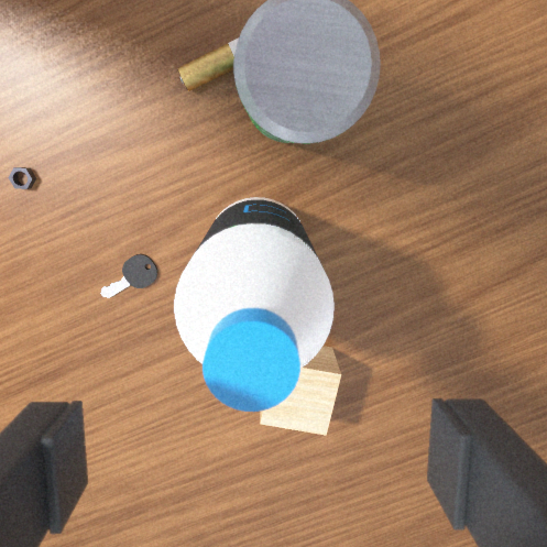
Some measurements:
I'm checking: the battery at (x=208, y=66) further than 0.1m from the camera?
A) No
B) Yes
B
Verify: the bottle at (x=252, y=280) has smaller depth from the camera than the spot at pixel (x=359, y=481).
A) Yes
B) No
A
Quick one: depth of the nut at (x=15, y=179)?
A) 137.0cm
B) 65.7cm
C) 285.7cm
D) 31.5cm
D
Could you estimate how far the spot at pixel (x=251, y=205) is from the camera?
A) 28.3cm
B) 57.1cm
A
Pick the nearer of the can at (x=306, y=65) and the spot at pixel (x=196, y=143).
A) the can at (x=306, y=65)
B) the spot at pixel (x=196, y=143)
A
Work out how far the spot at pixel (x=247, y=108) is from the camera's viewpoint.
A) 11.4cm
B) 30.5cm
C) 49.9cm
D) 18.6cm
D
